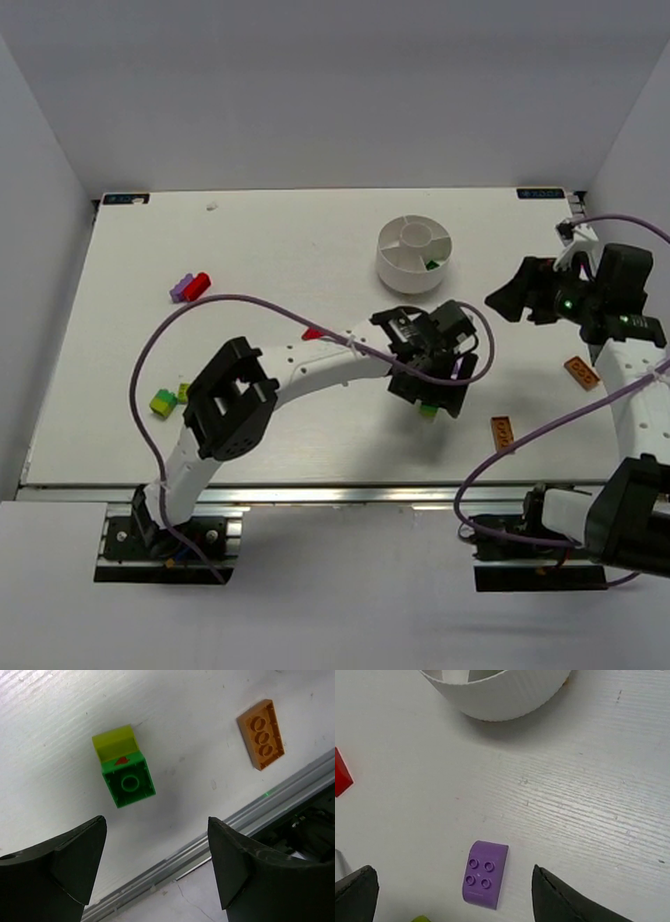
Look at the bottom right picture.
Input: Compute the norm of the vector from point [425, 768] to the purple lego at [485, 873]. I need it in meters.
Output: 0.147 meters
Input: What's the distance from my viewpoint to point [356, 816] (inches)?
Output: 16.3 inches
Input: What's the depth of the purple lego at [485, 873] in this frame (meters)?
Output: 0.320 meters
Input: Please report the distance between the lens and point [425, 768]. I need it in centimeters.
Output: 39.7 centimeters
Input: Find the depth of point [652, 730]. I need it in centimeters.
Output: 32.7 centimeters
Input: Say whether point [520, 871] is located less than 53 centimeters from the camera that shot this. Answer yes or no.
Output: Yes
